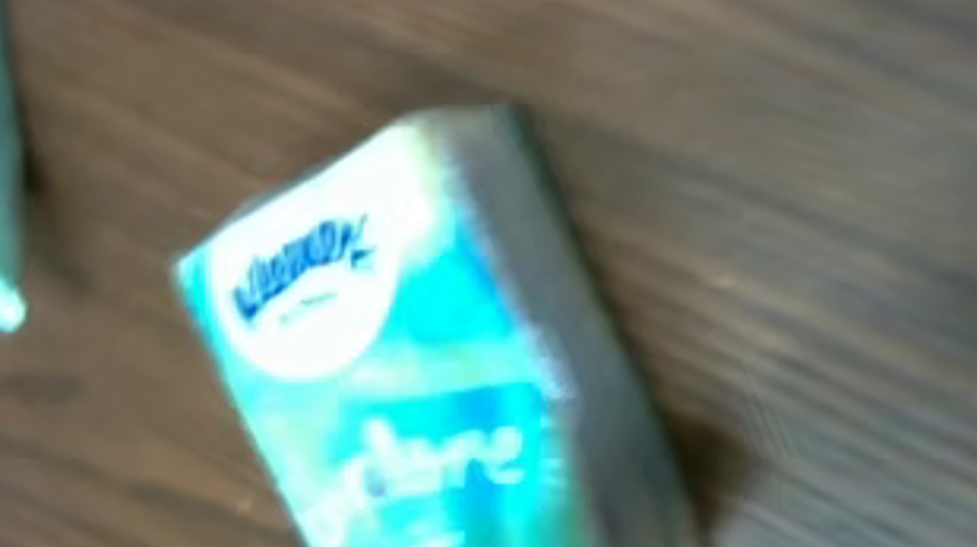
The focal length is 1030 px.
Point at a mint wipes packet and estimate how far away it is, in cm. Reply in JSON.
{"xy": [437, 399], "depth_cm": 13.1}
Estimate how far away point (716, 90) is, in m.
0.130
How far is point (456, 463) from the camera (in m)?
0.132
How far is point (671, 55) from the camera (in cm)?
13.2
